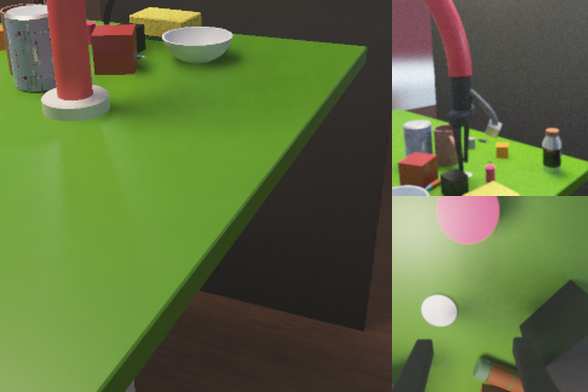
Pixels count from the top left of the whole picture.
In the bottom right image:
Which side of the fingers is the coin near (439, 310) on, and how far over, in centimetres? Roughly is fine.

2 to the left

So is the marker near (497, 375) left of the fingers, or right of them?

right

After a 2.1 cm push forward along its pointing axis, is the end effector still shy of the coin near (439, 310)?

yes

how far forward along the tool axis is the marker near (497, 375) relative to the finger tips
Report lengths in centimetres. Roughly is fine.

2

